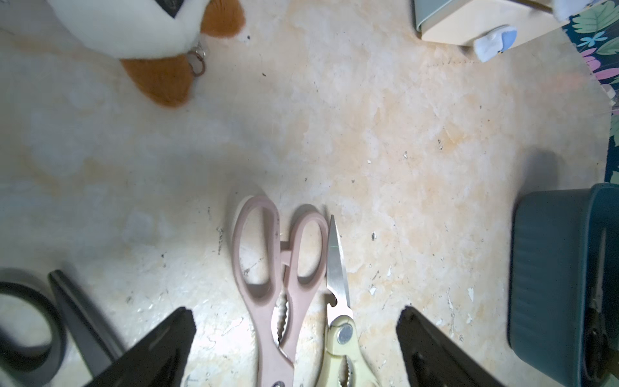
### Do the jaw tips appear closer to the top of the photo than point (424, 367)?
Yep.

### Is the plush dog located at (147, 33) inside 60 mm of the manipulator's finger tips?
Nope.

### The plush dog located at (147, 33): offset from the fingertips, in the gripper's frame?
Left: 69 mm, up: 105 mm, forward: 55 mm.

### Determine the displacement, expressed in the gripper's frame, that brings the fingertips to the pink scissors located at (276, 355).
Left: 17 mm, down: 71 mm, forward: 23 mm.

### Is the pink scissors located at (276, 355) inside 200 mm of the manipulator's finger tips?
Yep.

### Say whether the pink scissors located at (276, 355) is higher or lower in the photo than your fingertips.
Lower.

